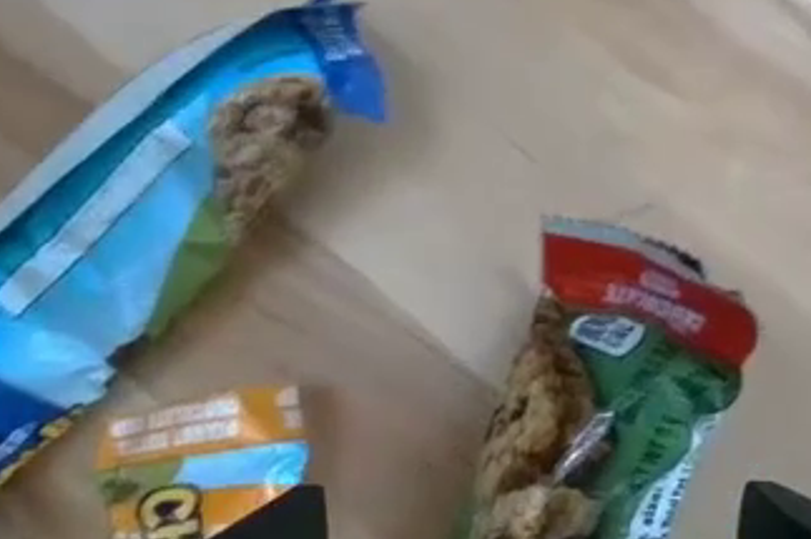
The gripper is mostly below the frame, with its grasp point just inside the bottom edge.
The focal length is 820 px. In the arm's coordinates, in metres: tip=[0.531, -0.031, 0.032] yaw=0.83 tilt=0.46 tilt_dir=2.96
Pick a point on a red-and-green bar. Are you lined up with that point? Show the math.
Red-and-green bar: pixel (548, 525)
Where the gripper would land: (550, 503)
Error right in the image: about -0.001 m
Error up in the image: about -0.004 m
Image right, in the arm's axes = (cos(yaw), sin(yaw)) = (cos(0.83), sin(0.83)) = (0.675, 0.738)
Image up, in the arm's axes = (-sin(yaw), cos(yaw)) = (-0.738, 0.675)
Move = error right * image right + error up * image up = -0.001 * (0.675, 0.738) + (-0.004) * (-0.738, 0.675) = (0.002, -0.003) m
Target = tip + move = (0.531, -0.031) + (0.002, -0.003) = (0.533, -0.034) m
Length of the move = sqrt(0.002^2 + (-0.003)^2) = 0.004 m
Lined up (within 0.02 m)? 0.004 < 0.02, so yes
